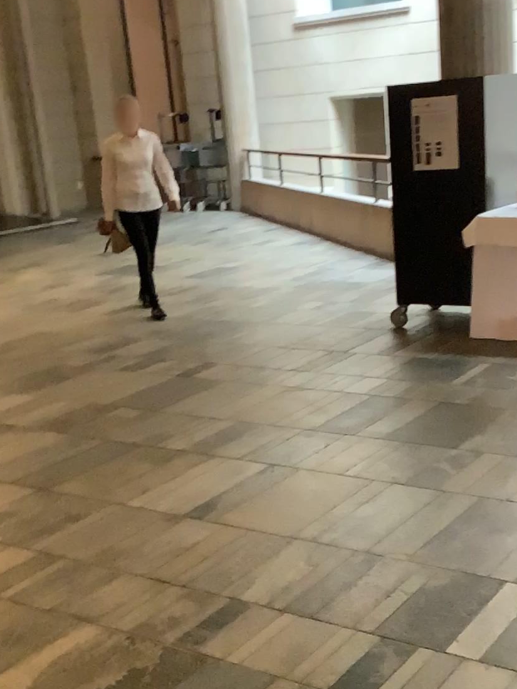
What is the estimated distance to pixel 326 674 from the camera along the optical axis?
2.61 meters

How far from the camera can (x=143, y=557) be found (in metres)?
3.46

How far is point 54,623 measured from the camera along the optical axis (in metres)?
3.05

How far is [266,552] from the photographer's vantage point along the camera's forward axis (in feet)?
11.1

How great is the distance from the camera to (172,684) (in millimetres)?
2640

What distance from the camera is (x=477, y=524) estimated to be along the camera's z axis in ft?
11.3

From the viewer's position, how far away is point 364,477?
3992 mm

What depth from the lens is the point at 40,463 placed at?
15.0ft
